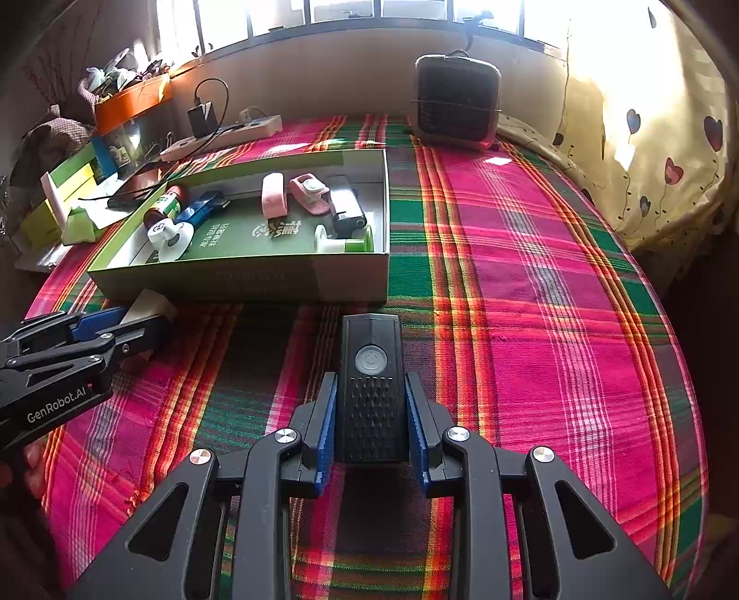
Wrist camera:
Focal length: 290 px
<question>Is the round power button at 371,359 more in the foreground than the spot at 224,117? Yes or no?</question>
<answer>Yes</answer>
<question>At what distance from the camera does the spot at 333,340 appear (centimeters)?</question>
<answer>14.5 cm</answer>
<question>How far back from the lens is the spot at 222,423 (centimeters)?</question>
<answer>11.6 cm</answer>
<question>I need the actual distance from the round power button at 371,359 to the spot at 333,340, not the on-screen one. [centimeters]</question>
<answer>3.8 cm</answer>
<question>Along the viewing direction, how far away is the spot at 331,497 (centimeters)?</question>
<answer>9.7 cm</answer>
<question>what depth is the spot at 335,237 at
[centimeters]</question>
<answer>19.6 cm</answer>
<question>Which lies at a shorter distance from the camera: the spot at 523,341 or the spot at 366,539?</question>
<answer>The spot at 366,539</answer>
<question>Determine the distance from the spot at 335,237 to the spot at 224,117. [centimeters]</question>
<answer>58.8 cm</answer>
